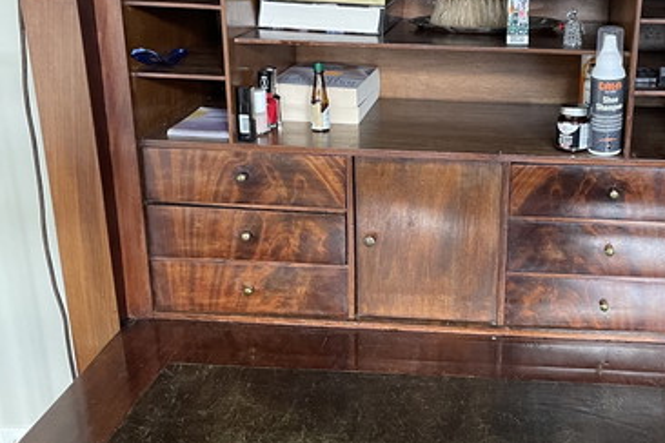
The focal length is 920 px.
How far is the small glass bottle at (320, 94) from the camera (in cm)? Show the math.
Edge pixels: (316, 63), (321, 133)
True size ≈ 10.5 cm
Apparent size = √((321 − 316)² + (133 − 63)²) = 70 px
Depth = focal length × true size / apparent size = 920 × 10.5 / 70 = 138.0 cm
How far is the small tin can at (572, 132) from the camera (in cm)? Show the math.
Edge pixels: (572, 106), (572, 153)
True size ≈ 6.7 cm
Apparent size = 153 − 106 = 47 px
Depth = focal length × true size / apparent size = 920 × 6.7 / 47 = 131.1 cm
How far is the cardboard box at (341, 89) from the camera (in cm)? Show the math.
Edge pixels: (276, 94), (380, 94)
True size ≈ 16.0 cm
Apparent size = 380 − 276 = 104 px
Depth = focal length × true size / apparent size = 920 × 16.0 / 104 = 141.5 cm
